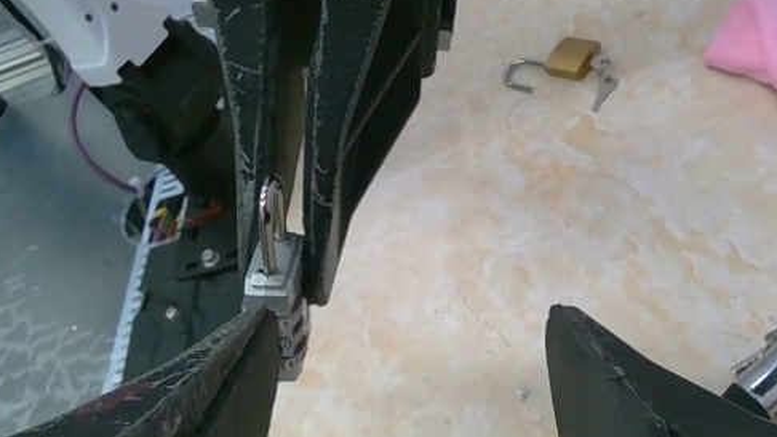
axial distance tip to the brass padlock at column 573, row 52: 37.4 centimetres
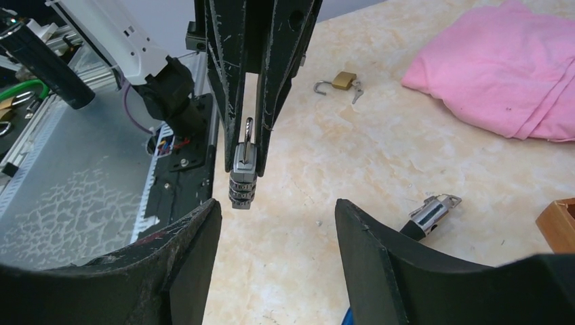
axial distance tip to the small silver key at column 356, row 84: 37.2 centimetres
